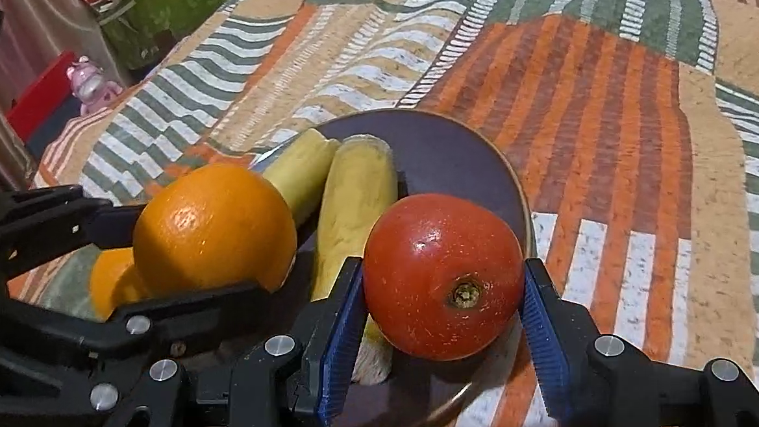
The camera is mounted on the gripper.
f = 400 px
**Which way across the photo must the red tomato @ (x=446, y=275) be dragged so that it reaches the orange @ (x=215, y=226)? Answer right or left.**
Left.

**If the fingers spread to 0.02 metres, is the red tomato @ (x=446, y=275) too wide for them? True or false?**
True.

